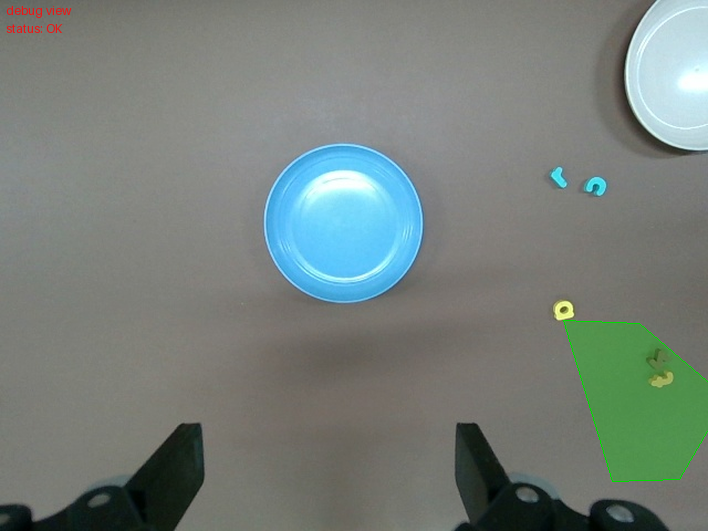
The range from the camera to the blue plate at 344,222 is 55.3cm.
